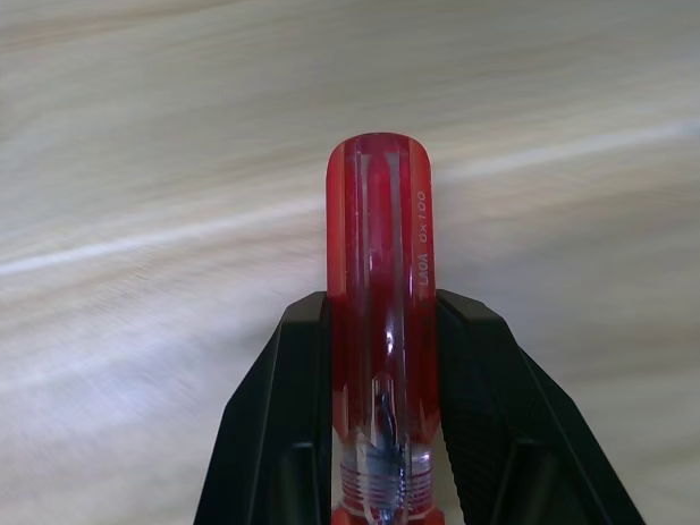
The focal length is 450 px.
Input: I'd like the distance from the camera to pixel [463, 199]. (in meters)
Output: Approx. 0.123 m
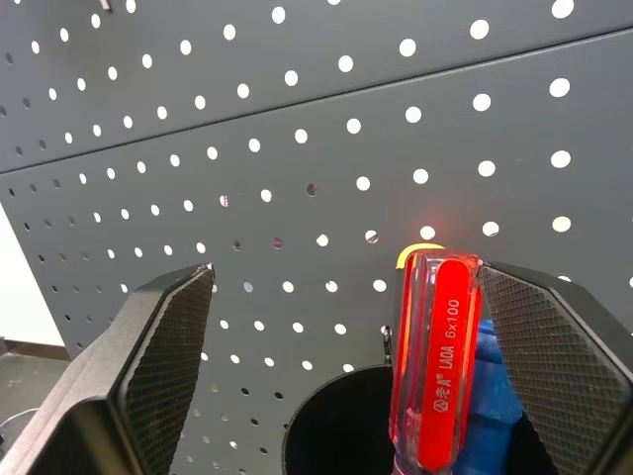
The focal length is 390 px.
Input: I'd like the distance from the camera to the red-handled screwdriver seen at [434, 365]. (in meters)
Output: Approx. 0.123 m
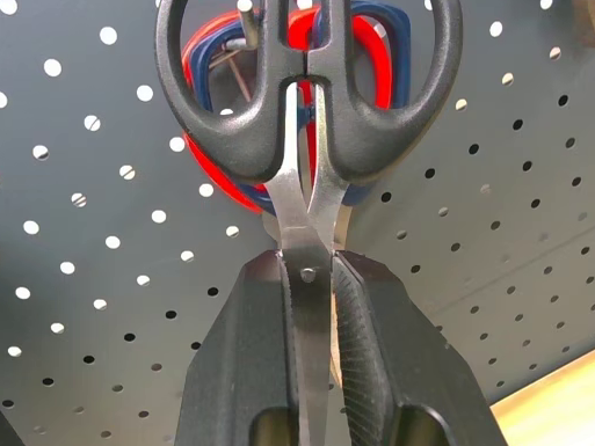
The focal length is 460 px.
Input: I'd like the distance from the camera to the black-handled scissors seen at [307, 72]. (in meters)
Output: Approx. 0.093 m
